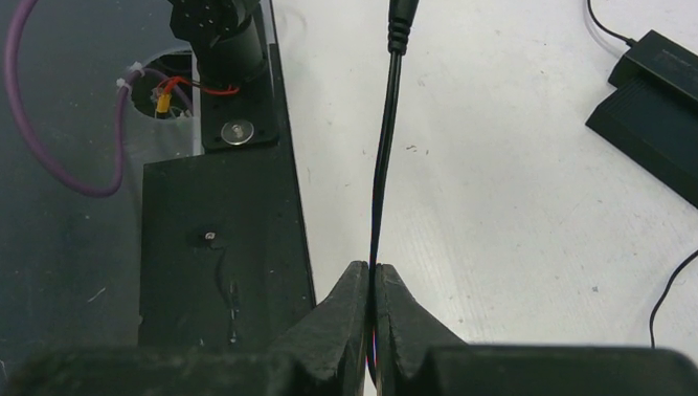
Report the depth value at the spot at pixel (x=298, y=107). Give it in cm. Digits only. 45.8
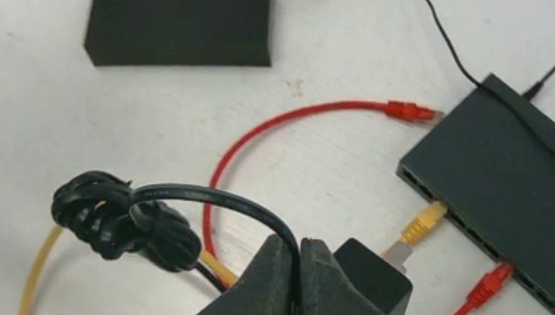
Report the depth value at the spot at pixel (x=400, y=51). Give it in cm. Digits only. 46.7
